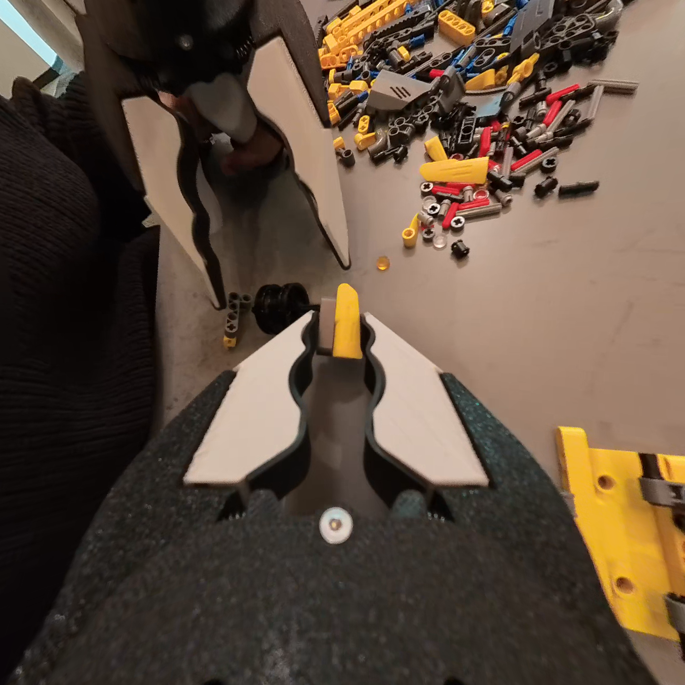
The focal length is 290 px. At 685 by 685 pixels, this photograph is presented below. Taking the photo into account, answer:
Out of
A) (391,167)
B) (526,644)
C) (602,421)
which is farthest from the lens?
(391,167)

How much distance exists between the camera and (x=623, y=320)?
0.128 m

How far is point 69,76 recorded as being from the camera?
2.398 m

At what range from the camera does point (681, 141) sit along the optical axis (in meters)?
0.141

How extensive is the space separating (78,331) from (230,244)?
4.43 inches

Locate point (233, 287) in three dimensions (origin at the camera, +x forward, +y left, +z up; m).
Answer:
(0.211, 0.080, 0.040)

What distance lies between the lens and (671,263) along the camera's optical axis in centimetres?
12.8

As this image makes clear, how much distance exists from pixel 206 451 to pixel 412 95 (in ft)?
0.800

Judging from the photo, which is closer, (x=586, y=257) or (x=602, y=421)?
(x=602, y=421)

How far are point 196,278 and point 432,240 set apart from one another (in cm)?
17.8

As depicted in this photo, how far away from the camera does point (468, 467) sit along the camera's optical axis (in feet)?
0.217

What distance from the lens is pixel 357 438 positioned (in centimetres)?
15.0

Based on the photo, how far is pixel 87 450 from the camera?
15.5cm

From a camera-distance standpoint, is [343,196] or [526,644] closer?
[526,644]

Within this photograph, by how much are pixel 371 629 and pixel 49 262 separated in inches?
8.85

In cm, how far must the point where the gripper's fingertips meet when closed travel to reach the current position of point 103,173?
27.8

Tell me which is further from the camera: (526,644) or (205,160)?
(205,160)

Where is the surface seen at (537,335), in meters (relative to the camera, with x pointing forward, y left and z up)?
(0.137, -0.093, 0.003)

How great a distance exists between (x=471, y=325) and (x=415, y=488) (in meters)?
0.105

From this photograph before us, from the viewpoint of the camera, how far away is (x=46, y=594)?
5.34 inches

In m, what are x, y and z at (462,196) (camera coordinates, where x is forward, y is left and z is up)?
(0.168, -0.070, 0.085)

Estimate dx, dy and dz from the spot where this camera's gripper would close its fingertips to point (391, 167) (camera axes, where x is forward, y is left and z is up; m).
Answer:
(0.044, -0.034, 0.106)

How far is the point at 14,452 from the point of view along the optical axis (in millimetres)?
128

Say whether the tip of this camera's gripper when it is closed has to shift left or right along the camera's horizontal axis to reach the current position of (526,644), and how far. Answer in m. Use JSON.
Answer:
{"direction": "right", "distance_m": 0.025}

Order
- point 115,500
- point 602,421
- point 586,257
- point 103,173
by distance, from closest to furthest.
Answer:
point 115,500
point 602,421
point 586,257
point 103,173

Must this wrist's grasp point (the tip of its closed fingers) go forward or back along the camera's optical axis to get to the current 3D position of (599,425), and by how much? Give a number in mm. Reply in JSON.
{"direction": "back", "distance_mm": 33}

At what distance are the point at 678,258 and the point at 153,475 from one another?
0.697ft
